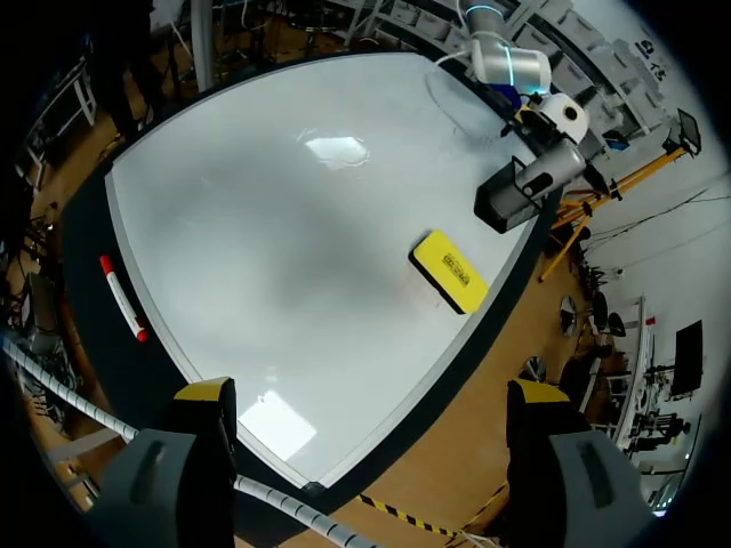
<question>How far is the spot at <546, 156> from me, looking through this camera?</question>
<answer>Approximately 231 millimeters.</answer>
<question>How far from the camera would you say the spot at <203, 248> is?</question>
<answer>Approximately 224 millimeters.</answer>
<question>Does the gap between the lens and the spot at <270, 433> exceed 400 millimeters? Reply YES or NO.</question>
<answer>NO.</answer>
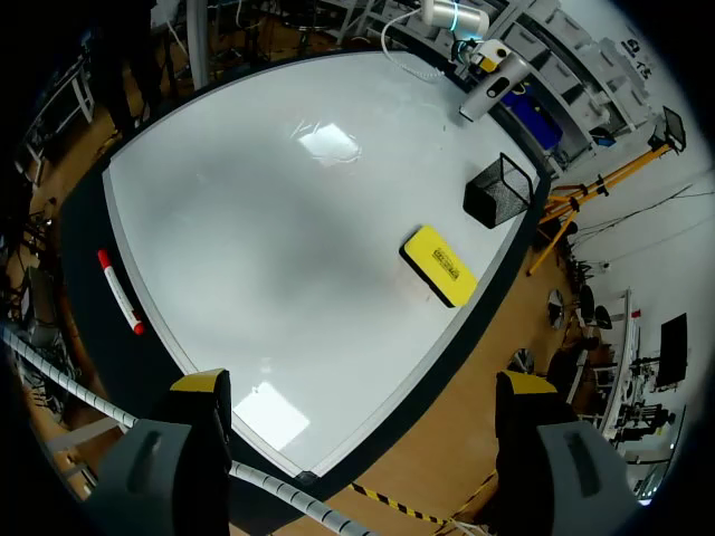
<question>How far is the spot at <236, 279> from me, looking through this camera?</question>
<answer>Approximately 230 millimeters.</answer>
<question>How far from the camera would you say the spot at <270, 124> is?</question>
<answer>Approximately 289 millimeters.</answer>
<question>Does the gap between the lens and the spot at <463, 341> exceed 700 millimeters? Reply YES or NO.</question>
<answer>NO.</answer>
